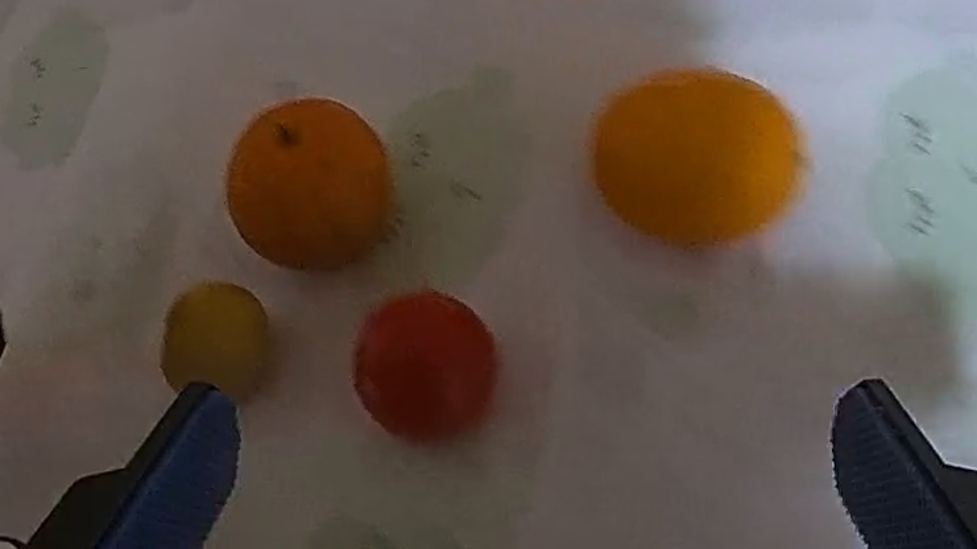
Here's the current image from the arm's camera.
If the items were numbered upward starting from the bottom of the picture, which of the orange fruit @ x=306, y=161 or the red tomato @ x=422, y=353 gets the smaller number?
The red tomato.
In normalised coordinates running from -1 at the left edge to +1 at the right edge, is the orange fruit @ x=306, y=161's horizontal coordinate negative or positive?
Negative.
